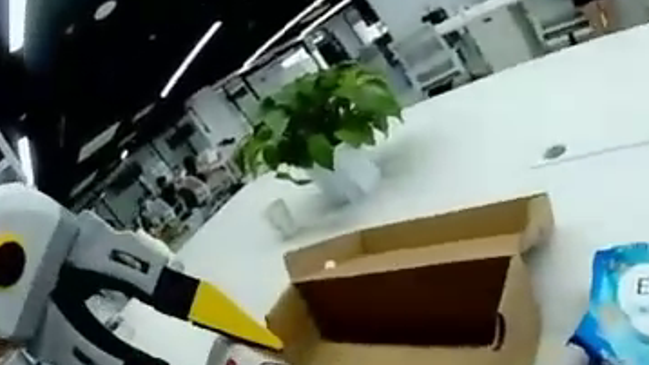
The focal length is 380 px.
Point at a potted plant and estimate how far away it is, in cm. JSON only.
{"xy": [314, 126], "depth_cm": 74.5}
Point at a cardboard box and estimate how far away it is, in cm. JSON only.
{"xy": [416, 311], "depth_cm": 37.7}
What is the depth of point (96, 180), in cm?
564.5
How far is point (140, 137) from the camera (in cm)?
583.9
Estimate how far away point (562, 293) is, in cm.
30.5
